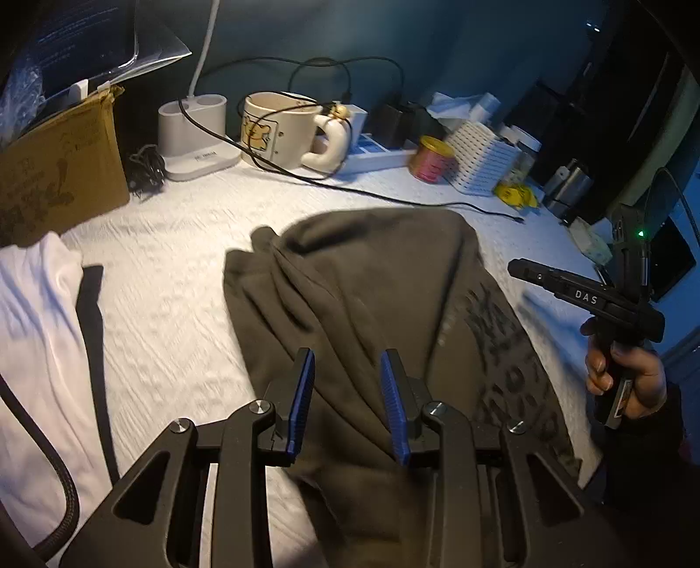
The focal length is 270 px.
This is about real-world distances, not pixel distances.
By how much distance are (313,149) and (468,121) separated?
0.248 metres

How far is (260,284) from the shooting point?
0.176 meters

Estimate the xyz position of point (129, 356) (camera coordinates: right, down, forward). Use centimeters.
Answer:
(-14.8, 4.5, 13.4)

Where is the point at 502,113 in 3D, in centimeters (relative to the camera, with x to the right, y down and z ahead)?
(27.1, -31.0, 34.0)

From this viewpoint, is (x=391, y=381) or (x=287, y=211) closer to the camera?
(x=391, y=381)

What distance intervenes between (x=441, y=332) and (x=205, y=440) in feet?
0.550

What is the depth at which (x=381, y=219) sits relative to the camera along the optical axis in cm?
22.2

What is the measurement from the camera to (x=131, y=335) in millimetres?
142

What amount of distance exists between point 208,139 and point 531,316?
44.8cm

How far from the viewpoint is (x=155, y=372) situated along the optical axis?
0.137 metres

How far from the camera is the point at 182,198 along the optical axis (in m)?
0.223

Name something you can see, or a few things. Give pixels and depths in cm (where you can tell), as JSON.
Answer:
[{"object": "dark olive shirt", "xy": [363, 297], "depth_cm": 18.1}, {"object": "white garment", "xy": [40, 332]}]

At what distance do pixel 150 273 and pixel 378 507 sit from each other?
22.6cm

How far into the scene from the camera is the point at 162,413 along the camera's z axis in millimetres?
125

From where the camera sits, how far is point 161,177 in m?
0.204

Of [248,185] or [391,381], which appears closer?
[391,381]

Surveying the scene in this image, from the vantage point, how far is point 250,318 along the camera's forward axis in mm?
164

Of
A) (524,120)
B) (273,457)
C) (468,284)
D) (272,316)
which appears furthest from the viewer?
(524,120)
